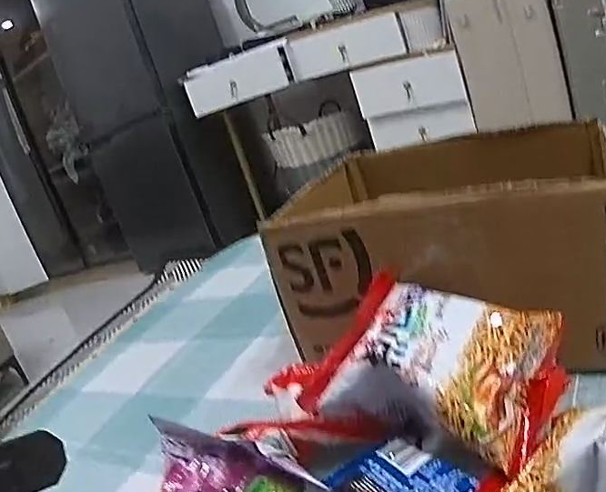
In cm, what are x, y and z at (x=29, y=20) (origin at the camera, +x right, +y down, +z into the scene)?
(-158.6, -142.9, 284.0)

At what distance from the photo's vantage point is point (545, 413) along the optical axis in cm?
26.1

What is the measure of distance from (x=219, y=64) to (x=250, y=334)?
2.111m

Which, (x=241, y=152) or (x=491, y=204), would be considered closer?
(x=491, y=204)

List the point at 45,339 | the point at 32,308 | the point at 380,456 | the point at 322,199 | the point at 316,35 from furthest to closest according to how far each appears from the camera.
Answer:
the point at 32,308 > the point at 45,339 > the point at 316,35 > the point at 322,199 > the point at 380,456

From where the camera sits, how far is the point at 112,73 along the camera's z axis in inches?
105.28

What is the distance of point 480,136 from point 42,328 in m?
2.972

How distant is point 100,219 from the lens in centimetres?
326.4

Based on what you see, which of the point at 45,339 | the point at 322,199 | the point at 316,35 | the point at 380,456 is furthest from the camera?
the point at 45,339

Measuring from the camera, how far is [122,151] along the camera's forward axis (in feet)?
9.399

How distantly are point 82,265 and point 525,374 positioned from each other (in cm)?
355.4

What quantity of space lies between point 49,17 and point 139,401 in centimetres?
290.4

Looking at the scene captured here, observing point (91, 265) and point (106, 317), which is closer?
point (106, 317)

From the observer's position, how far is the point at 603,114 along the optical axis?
1.678 m

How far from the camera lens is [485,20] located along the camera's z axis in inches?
70.80

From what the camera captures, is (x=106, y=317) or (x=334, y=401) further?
(x=106, y=317)

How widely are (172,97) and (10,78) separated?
50.12 inches

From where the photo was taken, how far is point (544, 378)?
0.245 m

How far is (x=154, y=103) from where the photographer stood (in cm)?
265.9

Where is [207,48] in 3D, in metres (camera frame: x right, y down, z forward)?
(-0.513, -1.091, 2.875)

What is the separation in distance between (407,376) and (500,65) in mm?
1876

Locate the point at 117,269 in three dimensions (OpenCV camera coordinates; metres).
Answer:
(-1.141, 0.106, 3.336)

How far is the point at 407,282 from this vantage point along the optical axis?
32.8cm
